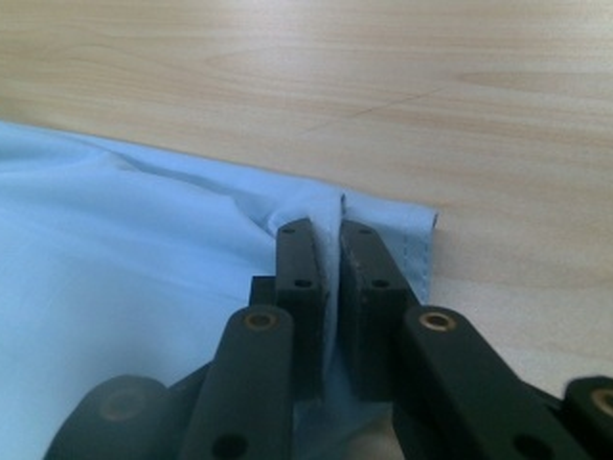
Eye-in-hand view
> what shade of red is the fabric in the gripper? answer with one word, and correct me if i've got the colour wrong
blue
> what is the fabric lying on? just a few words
a light wood-grain surface
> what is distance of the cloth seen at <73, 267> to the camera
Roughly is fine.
About 125 millimeters.
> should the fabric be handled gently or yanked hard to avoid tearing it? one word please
gently
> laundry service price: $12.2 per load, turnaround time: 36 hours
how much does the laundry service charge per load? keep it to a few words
$12.2 per load
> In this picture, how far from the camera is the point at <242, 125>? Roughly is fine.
About 153 millimeters from the camera.
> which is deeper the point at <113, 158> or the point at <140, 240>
I think the point at <113, 158>.
